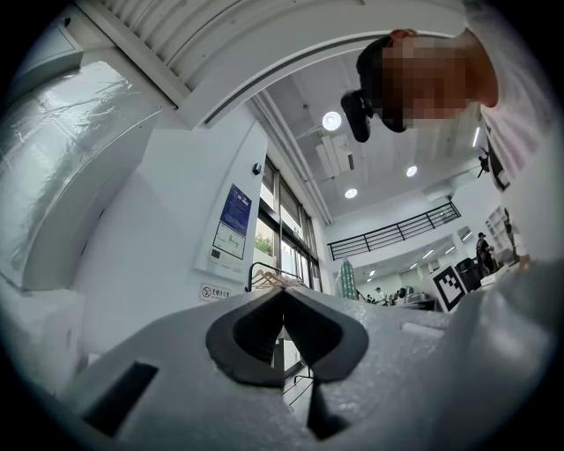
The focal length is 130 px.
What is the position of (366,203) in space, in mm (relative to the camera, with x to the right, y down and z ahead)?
(4045, -927, 5778)

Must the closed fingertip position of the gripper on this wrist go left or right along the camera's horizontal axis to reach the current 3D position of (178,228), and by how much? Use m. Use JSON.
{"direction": "left", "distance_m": 0.640}

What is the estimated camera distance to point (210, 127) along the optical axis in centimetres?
114.1

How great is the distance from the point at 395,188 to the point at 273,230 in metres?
6.292

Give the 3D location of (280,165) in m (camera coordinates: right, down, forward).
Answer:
(-0.049, -1.683, 3.672)

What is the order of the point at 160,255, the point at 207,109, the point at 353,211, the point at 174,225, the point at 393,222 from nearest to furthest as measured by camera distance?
the point at 160,255 → the point at 174,225 → the point at 207,109 → the point at 393,222 → the point at 353,211

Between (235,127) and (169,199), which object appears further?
(235,127)

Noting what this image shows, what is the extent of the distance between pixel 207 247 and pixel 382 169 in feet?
20.743

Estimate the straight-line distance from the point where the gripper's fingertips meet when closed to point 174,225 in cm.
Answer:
86.3

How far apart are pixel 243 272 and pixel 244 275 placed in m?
0.024

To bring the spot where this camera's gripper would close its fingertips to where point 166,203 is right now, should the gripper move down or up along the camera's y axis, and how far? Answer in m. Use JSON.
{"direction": "up", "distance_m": 0.169}

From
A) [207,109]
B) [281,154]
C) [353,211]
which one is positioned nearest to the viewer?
[207,109]

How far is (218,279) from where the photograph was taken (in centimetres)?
84.2

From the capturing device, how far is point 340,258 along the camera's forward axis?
5.522m

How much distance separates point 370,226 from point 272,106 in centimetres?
572.0

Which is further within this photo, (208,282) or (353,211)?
(353,211)

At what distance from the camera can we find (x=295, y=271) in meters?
2.797

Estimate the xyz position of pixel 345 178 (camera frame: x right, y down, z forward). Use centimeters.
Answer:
(251.7, -180.2, 491.4)

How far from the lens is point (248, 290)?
3.286 feet

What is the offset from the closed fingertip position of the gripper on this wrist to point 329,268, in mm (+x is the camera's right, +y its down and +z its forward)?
(1733, 1633, 4548)

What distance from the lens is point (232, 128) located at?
157.1cm

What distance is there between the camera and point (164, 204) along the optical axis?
63.6 cm

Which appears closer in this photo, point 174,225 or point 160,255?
point 160,255

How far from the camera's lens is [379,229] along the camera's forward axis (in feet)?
16.231

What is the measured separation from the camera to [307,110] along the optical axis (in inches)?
127.23

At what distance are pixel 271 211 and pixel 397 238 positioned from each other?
543.1 cm

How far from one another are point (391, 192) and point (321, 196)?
146.25 inches
